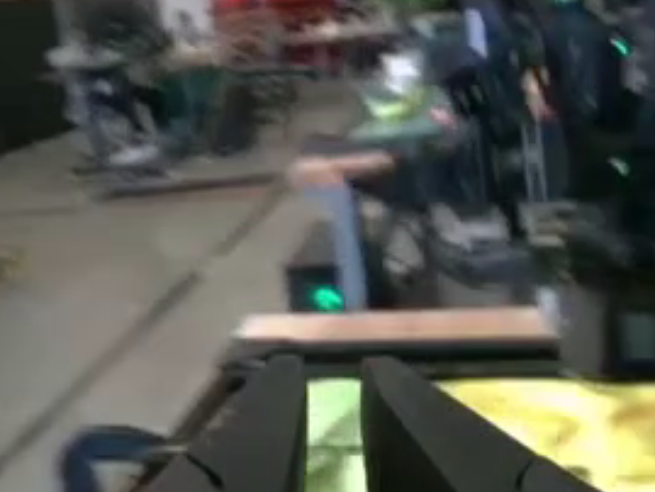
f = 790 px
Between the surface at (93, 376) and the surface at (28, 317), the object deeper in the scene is the surface at (28, 317).
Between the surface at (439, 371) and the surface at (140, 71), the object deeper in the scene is the surface at (140, 71).
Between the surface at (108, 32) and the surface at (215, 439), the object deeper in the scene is the surface at (108, 32).
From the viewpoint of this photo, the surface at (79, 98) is 5.44 meters away.
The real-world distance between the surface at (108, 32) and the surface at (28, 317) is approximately 2.46 meters.
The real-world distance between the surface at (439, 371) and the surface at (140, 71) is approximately 5.09 meters.
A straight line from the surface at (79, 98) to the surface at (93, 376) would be 3.03 meters long.
